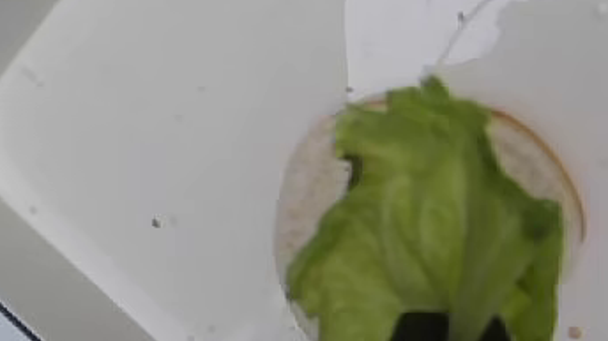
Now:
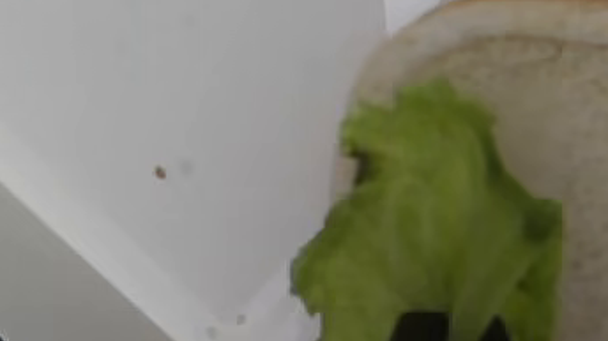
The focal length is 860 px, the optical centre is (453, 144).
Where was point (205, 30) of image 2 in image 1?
[190, 125]
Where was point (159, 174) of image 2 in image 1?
[155, 224]
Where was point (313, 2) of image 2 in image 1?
[263, 106]
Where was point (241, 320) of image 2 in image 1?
[212, 329]
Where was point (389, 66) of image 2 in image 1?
[312, 148]
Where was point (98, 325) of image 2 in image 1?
[109, 334]
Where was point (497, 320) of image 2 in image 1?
on the gripper
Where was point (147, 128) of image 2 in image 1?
[147, 192]
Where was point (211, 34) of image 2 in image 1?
[193, 127]
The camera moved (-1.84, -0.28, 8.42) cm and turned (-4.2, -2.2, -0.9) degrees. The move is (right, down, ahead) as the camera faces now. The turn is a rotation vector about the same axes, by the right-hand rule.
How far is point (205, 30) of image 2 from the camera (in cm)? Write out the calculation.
In image 1: (190, 125)
Lens distortion: small
Without the rotation = (190, 125) rotated by (4.2, 2.2, 0.9) degrees = (225, 58)
Disparity in y = 58 − 30 = 28 px
Pixels from centre = 58 − 144 = -86 px
Depth = (focal length × move down − pixels from centre × move ahead) / disparity = (860 × (-0.28) − (-86) × 8.42) / 28 = (-240.8 − (-724.12)) / 28 = 483.32 / 28 = 17.3 cm
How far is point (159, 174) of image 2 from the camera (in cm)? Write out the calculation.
In image 1: (155, 224)
Lens distortion: small
Without the rotation = (155, 224) rotated by (4.2, 2.2, 0.9) degrees = (192, 156)
Disparity in x = 192 − 159 = 33 px
Pixels from centre = 192 − 453 = -261 px
Depth = (focal length × move right − pixels from centre × move ahead) / disparity = (860 × (-1.84) − (-261) × 8.42) / 33 = (-1582.4 − (-2197.62)) / 33 = 615.22 / 33 = 18.6 cm
